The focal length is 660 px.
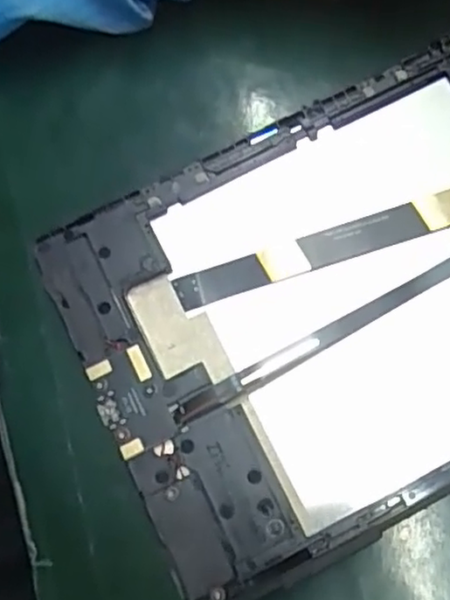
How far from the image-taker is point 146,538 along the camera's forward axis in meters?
0.245

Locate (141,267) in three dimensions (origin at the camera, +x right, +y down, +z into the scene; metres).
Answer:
(-0.029, -0.011, 0.252)

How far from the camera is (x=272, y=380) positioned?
0.766ft

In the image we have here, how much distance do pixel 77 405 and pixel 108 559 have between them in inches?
2.35

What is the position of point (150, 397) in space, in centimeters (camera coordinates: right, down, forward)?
(-2.5, 3.5, 23.5)

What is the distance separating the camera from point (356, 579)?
0.736 feet

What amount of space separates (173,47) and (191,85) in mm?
20

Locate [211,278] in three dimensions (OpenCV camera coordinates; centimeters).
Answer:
(-0.4, -0.7, 25.0)

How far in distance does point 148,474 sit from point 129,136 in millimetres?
157

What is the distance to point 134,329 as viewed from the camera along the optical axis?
0.247 metres

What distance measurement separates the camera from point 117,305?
252mm

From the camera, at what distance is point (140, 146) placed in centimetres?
30.9

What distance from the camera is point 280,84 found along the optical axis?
1.009ft

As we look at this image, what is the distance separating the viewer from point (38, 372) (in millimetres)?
273

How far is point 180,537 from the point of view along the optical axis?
8.59 inches
